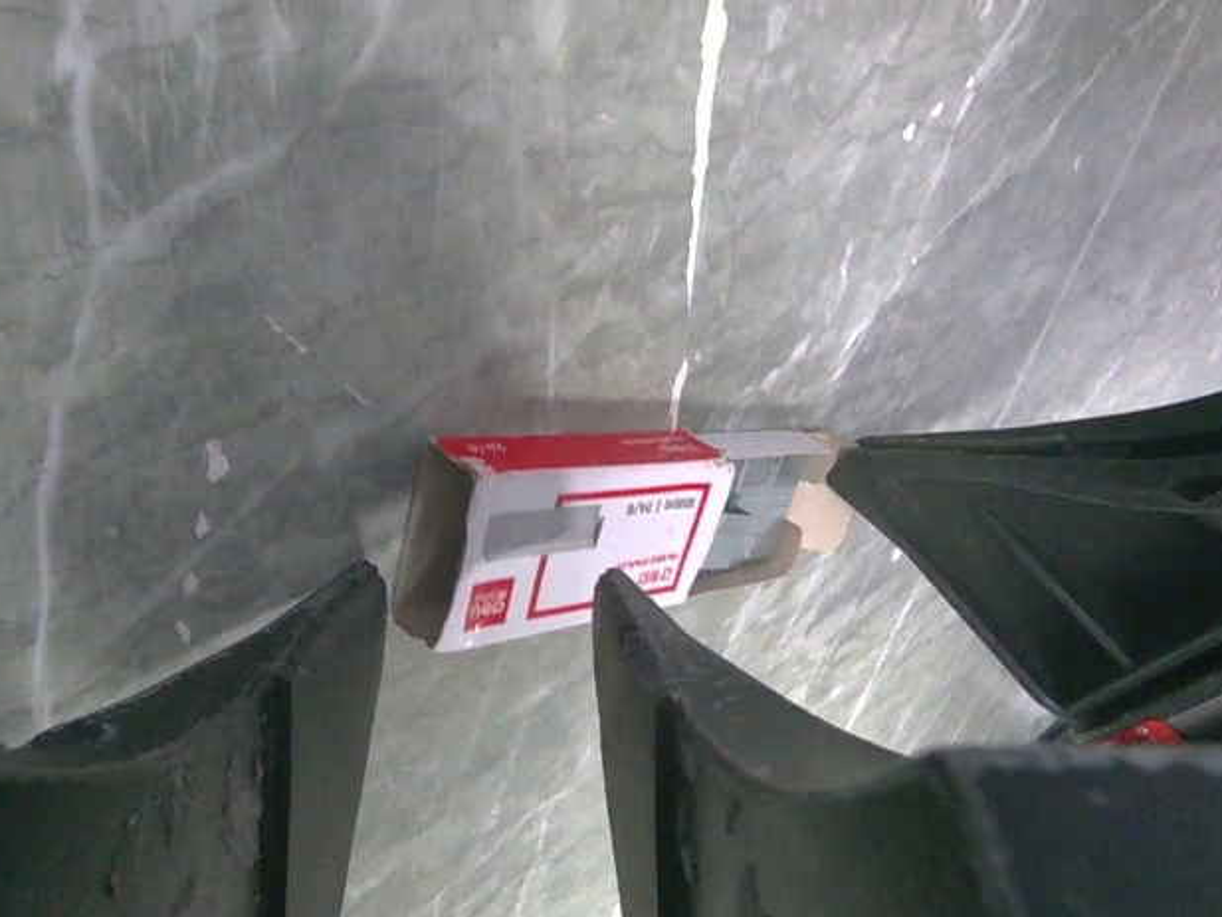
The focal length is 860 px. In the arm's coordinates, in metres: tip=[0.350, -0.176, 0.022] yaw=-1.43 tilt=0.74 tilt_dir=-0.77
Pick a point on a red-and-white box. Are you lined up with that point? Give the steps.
Red-and-white box: pixel (543, 509)
Going straight down, the gripper lands at: (474, 571)
Error right in the picture ≈ 0.015 m
Error up in the picture ≈ 0.008 m
Picture right, in the arm's axes = (cos(yaw), sin(yaw)) = (cos(-1.43), sin(-1.43)) = (0.140, -0.990)
Picture up, in the arm's axes = (-sin(yaw), cos(yaw)) = (0.990, 0.140)
Move = error right * picture right + error up * picture up = 0.015 * (0.140, -0.990) + 0.008 * (0.990, 0.140) = (0.010, -0.014) m
Goal = tip + move = (0.350, -0.176) + (0.010, -0.014) = (0.360, -0.190) m
Length of the move = sqrt(0.010^2 + (-0.014)^2) = 0.017 m
Lined up (within 0.02 m)? 0.017 < 0.02, so yes
